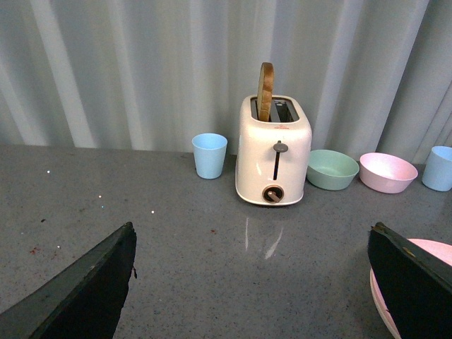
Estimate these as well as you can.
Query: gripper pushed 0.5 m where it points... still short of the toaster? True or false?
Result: False.
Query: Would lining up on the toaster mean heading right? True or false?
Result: True.
